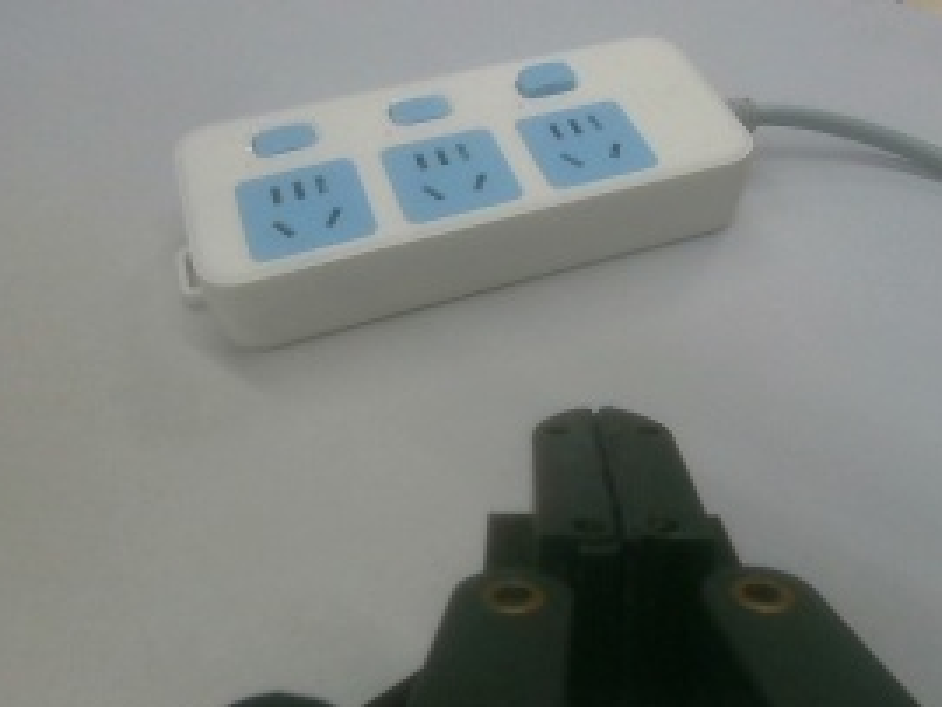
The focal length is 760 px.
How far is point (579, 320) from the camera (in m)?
0.229
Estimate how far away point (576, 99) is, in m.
0.241
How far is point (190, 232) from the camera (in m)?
0.206
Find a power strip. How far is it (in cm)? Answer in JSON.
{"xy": [400, 197], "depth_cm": 21.3}
